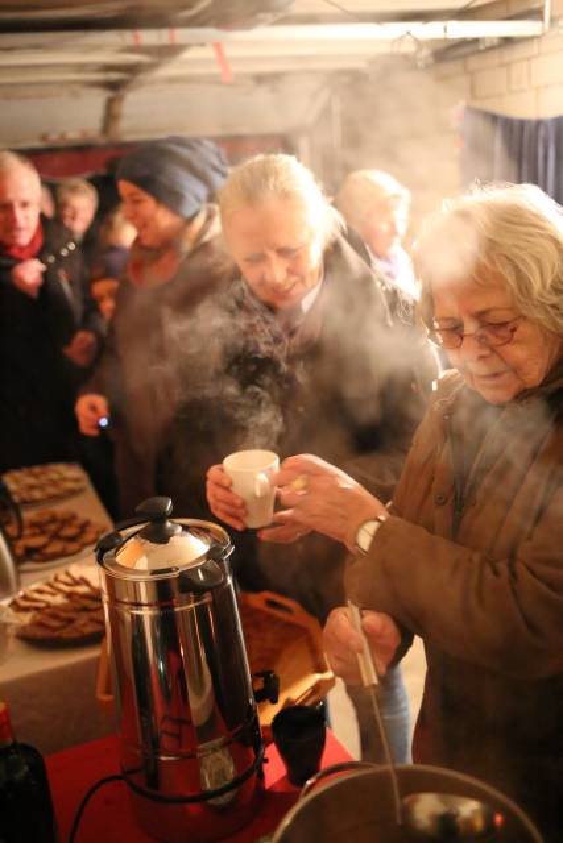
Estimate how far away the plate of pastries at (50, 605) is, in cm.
164.5
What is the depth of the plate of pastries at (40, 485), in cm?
257.6
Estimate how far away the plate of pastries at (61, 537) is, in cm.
206.1
